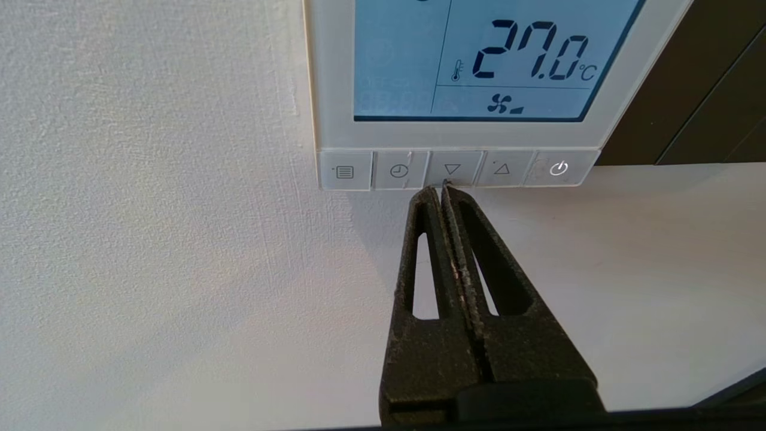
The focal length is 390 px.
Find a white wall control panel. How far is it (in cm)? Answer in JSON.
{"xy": [336, 72], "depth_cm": 8.8}
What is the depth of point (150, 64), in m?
0.100
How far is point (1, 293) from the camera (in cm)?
15.1
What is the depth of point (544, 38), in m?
0.088
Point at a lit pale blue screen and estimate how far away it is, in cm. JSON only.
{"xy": [497, 60], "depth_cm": 9.0}
